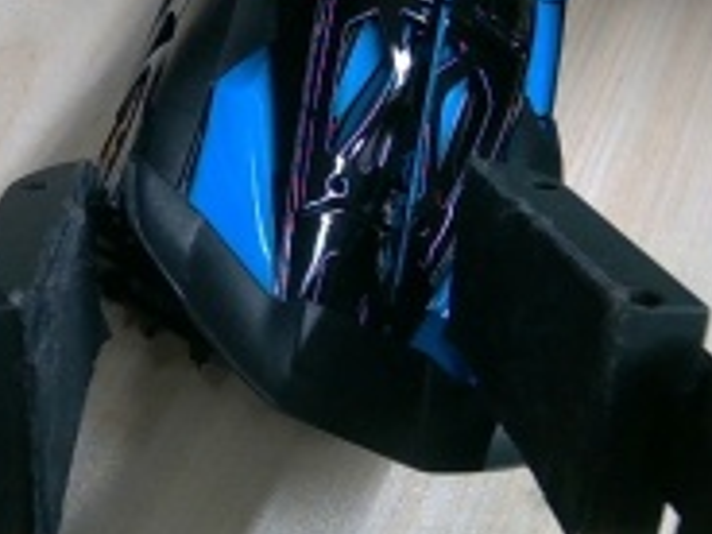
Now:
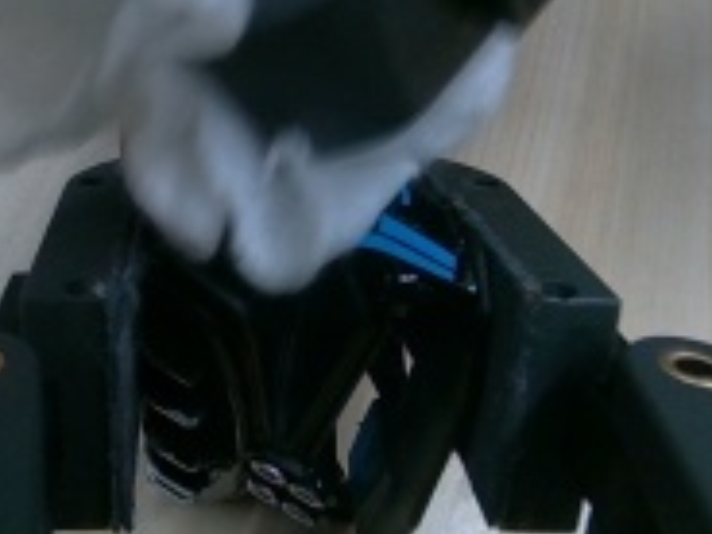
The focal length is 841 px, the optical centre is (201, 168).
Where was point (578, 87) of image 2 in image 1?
[666, 47]
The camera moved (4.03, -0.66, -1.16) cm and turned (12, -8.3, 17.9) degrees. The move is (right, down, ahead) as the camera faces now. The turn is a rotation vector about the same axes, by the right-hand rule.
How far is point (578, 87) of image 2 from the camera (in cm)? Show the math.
Same point in image 1: (666, 47)
Lens distortion: small
Corrected for the turn = (666, 47) rotated by (-12, 8.3, -17.9) degrees = (784, 53)
Disparity in x = 784 - 578 = 206 px
Pixels from centre = 784 - 201 = 583 px
Depth = (focal length * move right - pixels from centre * move ahead) / disparity = (841 * 4.03 - 583 * (-1.16)) / 206 = (3389.23 - (-676.28)) / 206 = 4065.51 / 206 = 19.7 cm
